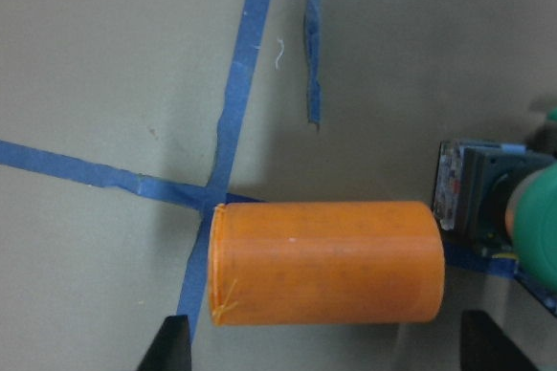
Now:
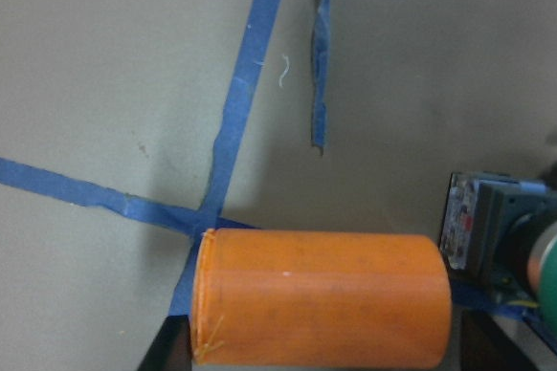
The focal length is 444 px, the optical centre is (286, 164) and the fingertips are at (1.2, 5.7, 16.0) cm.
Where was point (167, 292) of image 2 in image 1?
[181, 263]
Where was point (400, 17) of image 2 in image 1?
out of view
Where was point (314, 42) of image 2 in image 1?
[306, 25]
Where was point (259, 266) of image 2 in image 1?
[267, 234]
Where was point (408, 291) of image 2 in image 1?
[403, 250]
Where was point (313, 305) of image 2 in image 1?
[318, 267]
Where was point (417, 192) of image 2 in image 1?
[410, 162]
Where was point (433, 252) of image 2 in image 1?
[426, 216]
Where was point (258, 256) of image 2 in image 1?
[266, 226]
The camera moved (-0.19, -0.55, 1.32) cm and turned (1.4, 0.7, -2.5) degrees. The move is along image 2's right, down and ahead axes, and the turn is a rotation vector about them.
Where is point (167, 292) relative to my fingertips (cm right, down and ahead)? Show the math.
Same point in image 1: (181, 263)
Lens distortion: small
With the camera's turn undone = (181, 263) rotated by (-1.4, -0.7, 2.5) degrees = (170, 270)
Shift in y = 270 - 292 = -22 px
Pixels from centre = 270 - 164 = 106 px
Depth = (focal length * move down - pixels from centre * move ahead) / shift = (444 * (-0.55) - 106 * 1.32) / (-22) = (-244.2 - 139.92) / (-22) = -384.12 / (-22) = 17.5 cm
Right of the camera = (x - centre x) * depth / focal length = (167 - 286) * 17.5 / 444 = -4.7 cm
Down from the camera = (y - centre y) * depth / focal length = (292 - 164) * 17.5 / 444 = 5.0 cm
From the fingertips = (right, down, depth) - fingertips = (-4.7, 5.0, 17.5) - (1.2, 5.7, 16.0) = (-5.9, -0.7, 1.5) cm
Between the fingers? no
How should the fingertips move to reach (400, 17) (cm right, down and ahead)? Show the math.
Same point in image 1: out of view, so can't triangulate
Depth ~ 17.0 cm
Right of the camera = (x - centre x) * depth / focal length = (400 - 286) * 17.0 / 444 = 4.4 cm
Down from the camera = (y - centre y) * depth / focal length = (17 - 164) * 17.0 / 444 = -5.6 cm
From the fingertips = (right, down, depth) - fingertips = (4.4, -5.6, 17.0) - (1.2, 5.7, 16.0) = (3.2, -11.3, 1.0) cm
Between the fingers? no
